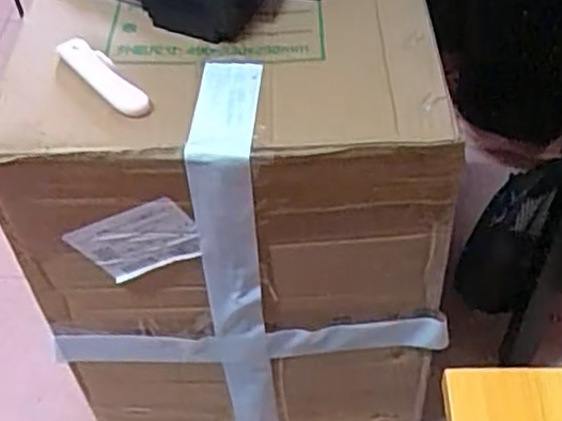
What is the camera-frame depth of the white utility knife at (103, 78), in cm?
53.6
